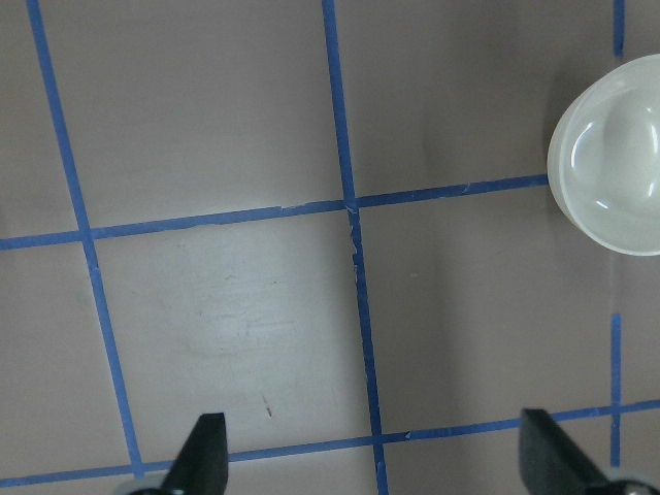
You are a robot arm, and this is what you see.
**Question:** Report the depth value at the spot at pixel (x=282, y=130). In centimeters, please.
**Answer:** Approximately 45.4 centimeters.

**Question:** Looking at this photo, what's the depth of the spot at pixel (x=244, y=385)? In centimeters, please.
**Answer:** Roughly 49.0 centimeters from the viewpoint.

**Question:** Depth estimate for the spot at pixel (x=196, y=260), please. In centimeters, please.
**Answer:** Estimated at 46.9 centimeters.

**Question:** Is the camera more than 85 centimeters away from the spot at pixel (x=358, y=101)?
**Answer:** No

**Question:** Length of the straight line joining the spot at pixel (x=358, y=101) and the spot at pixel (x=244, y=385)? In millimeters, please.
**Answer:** About 304 millimeters, straight-line.

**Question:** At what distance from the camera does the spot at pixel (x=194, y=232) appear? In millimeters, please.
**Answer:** Somewhere near 464 millimeters.

